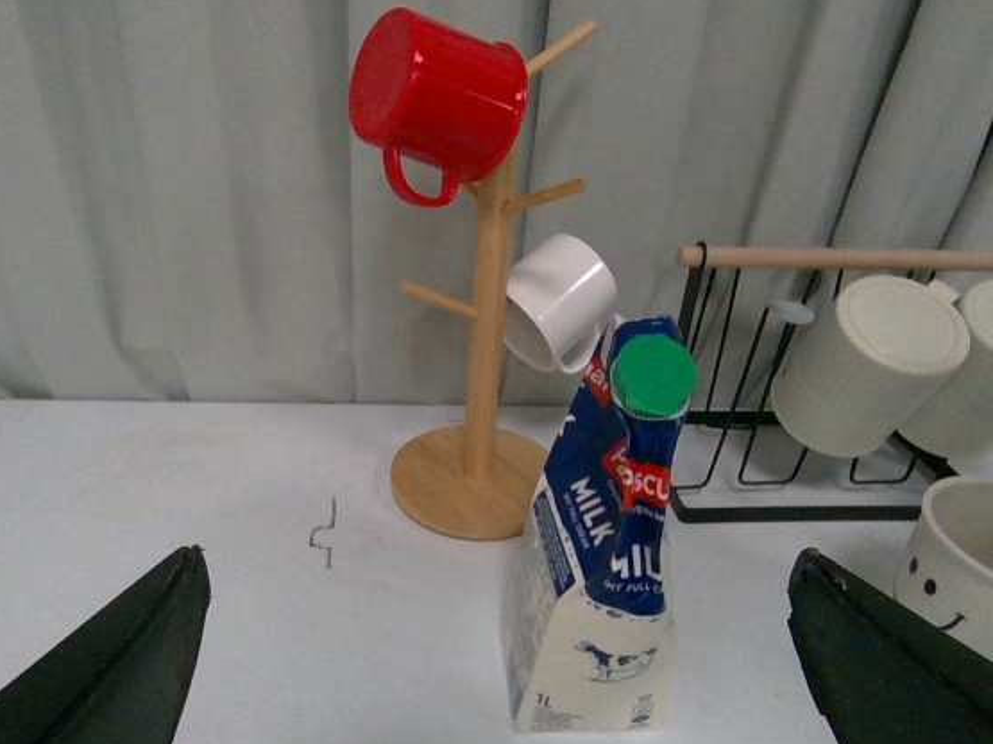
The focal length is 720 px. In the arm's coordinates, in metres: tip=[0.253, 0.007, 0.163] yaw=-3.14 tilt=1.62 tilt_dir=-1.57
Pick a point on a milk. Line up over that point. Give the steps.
Milk: pixel (609, 555)
Going straight down, the gripper lands: below the picture
Offset right in the picture ≈ 0.071 m
Offset up in the picture ≈ 0.144 m
Picture right, in the arm's axes = (cos(yaw), sin(yaw)) = (cos(-3.14), sin(-3.14)) = (-1.000, -0.002)
Picture up, in the arm's axes = (-sin(yaw), cos(yaw)) = (0.002, -1.000)
Move = offset right * picture right + offset up * picture up = 0.071 * (-1.000, -0.002) + 0.144 * (0.002, -1.000) = (-0.071, -0.144) m
Goal = tip + move = (0.253, 0.007) + (-0.071, -0.144) = (0.182, -0.137) m
Length of the move = sqrt((-0.071)^2 + (-0.144)^2) = 0.161 m
Lined up before the move (within 0.02 m)? 0.161 >= 0.02, so no
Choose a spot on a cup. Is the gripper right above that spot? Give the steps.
Cup: pixel (958, 566)
Going straight down, the gripper lands: below the picture
Offset right in the picture ≈ 0.263 m
Offset up in the picture ≈ 0.192 m
Picture right, in the arm's axes = (cos(yaw), sin(yaw)) = (cos(-3.14), sin(-3.14)) = (-1.000, -0.002)
Picture up, in the arm's axes = (-sin(yaw), cos(yaw)) = (0.002, -1.000)
Move = offset right * picture right + offset up * picture up = 0.263 * (-1.000, -0.002) + 0.192 * (0.002, -1.000) = (-0.263, -0.193) m
Goal = tip + move = (0.253, 0.007) + (-0.263, -0.193) = (-0.010, -0.186) m
Length of the move = sqrt((-0.263)^2 + (-0.193)^2) = 0.326 m
Lined up (within 0.02 m)? 0.326 >= 0.02, so no
